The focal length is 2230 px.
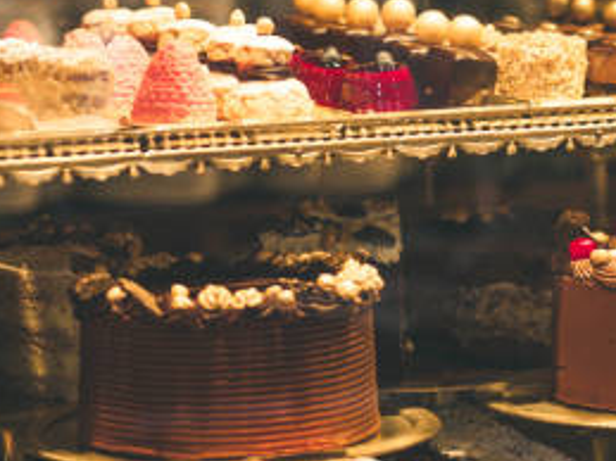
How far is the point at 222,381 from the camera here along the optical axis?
11.1 feet

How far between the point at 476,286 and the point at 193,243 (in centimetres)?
56

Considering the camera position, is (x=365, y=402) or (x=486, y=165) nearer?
(x=365, y=402)

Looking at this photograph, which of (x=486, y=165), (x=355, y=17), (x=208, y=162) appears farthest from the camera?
(x=486, y=165)

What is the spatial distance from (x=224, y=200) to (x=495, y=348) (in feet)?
2.00

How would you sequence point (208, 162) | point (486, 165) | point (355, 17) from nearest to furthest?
1. point (208, 162)
2. point (355, 17)
3. point (486, 165)

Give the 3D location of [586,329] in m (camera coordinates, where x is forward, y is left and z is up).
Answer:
(3.73, -0.47, -0.17)

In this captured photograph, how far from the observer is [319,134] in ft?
11.3

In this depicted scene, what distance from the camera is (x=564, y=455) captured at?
3.96 m

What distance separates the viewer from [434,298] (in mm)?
4448

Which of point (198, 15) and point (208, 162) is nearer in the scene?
point (208, 162)

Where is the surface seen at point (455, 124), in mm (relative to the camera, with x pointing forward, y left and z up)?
(3552, -235, 169)

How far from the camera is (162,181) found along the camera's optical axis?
14.4ft

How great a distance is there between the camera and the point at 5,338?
3904 mm

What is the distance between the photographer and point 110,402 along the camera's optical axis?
3.44 m

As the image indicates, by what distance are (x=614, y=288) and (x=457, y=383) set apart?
671 mm

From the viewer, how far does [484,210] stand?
15.1 ft

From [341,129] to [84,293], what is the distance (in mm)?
469

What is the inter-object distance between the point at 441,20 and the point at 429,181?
922 millimetres

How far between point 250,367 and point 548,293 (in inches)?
44.9

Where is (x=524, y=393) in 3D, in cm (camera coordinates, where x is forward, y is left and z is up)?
(395, -38, -29)

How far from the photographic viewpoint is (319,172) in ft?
14.9

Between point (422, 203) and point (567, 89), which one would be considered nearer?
point (567, 89)
